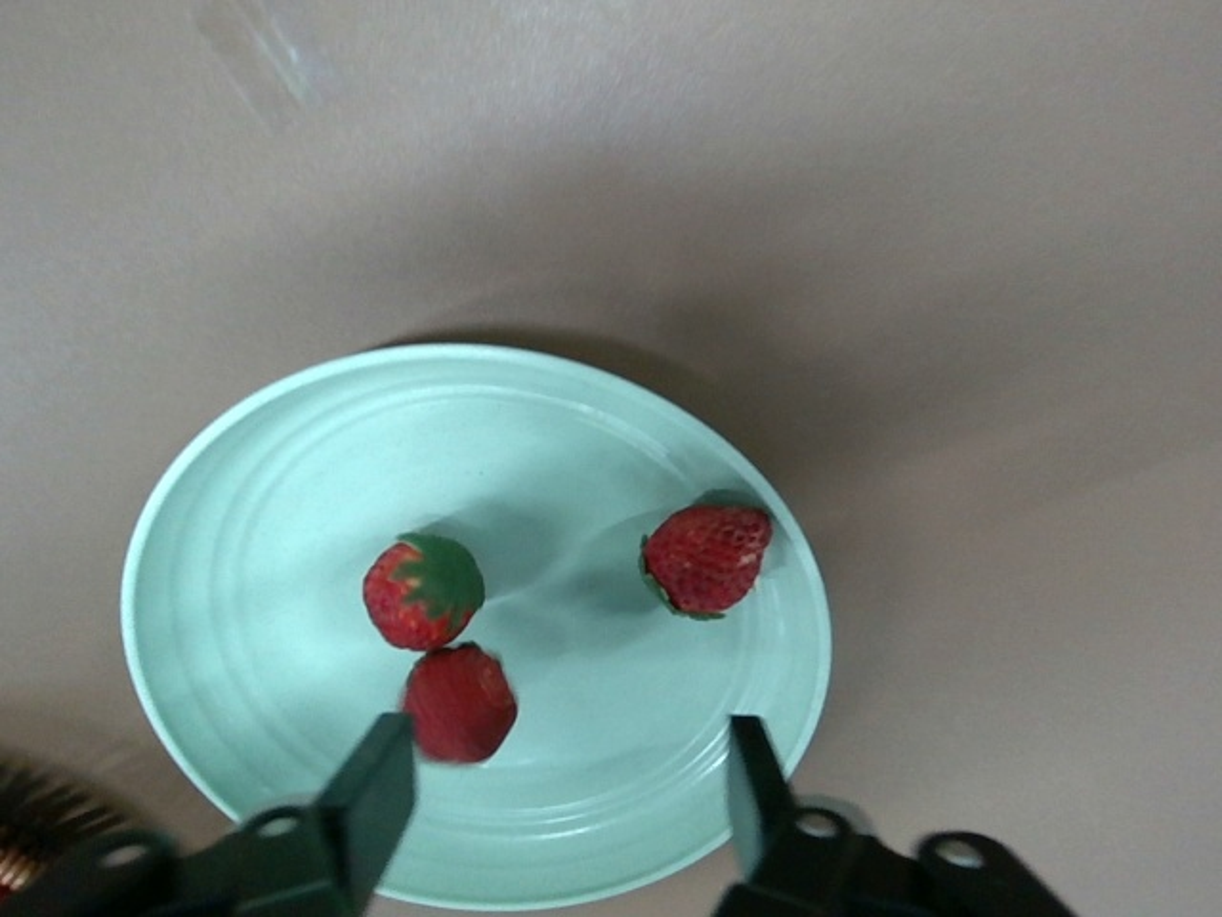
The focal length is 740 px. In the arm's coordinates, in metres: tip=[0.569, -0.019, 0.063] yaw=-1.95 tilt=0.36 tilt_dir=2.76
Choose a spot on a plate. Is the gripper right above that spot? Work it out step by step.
Plate: pixel (231, 518)
Spot straight below the gripper: (581, 581)
Error right in the picture: about -0.094 m
Error up in the picture: about 0.029 m
Picture right, in the arm's axes = (cos(yaw), sin(yaw)) = (cos(-1.95), sin(-1.95)) = (-0.370, -0.929)
Picture up, in the arm's axes = (-sin(yaw), cos(yaw)) = (0.929, -0.370)
Move = error right * picture right + error up * picture up = -0.094 * (-0.370, -0.929) + 0.029 * (0.929, -0.370) = (0.062, 0.077) m
Goal = tip + move = (0.569, -0.019) + (0.062, 0.077) = (0.631, 0.058) m
Length of the move = sqrt(0.062^2 + 0.077^2) = 0.099 m
Lined up (within 0.02 m)? 0.099 >= 0.02, so no
